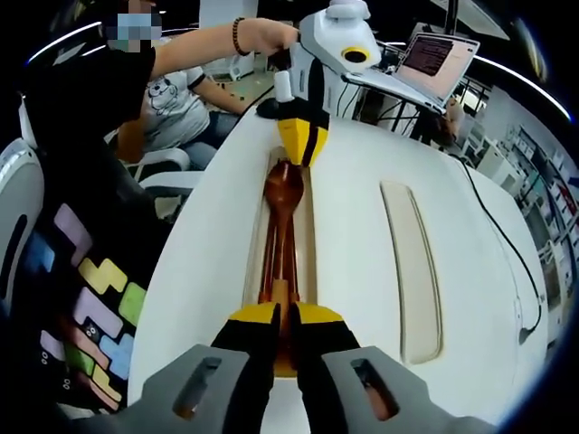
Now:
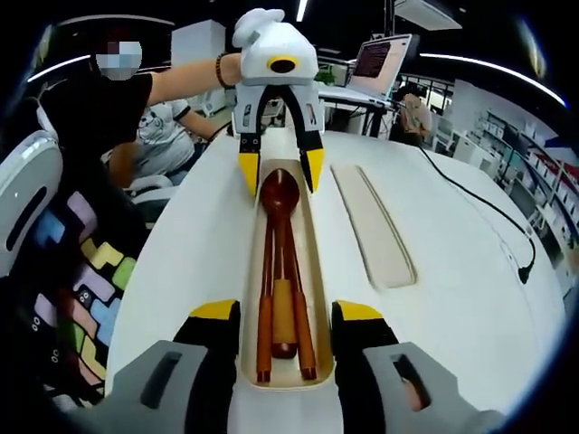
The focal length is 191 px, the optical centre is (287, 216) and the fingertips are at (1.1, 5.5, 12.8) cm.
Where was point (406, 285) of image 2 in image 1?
[429, 359]
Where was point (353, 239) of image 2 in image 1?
[395, 287]
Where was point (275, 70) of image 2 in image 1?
[348, 59]
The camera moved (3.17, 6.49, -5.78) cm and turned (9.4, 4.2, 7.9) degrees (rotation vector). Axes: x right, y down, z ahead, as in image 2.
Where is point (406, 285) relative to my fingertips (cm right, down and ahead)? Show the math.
In image 1: (429, 359)
Lens distortion: too large to triangulate
Depth ≈ 15.0 cm
Right of the camera ≈ 11.5 cm
Down from the camera ≈ 6.6 cm
From the fingertips = (right, down, depth) − fingertips = (11.5, 6.6, 15.0) − (1.1, 5.5, 12.8) = (10.4, 1.1, 2.2) cm
Would the fingertips close on that exact spot? no
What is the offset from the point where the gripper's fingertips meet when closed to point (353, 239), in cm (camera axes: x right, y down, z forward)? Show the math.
In image 1: (395, 287)
Lens distortion: too large to triangulate
Depth ≈ 19.5 cm
Right of the camera ≈ 7.1 cm
Down from the camera ≈ 2.4 cm
From the fingertips = (right, down, depth) − fingertips = (7.1, 2.4, 19.5) − (1.1, 5.5, 12.8) = (6.0, -3.1, 6.7) cm
Would the fingertips close on that exact spot? no
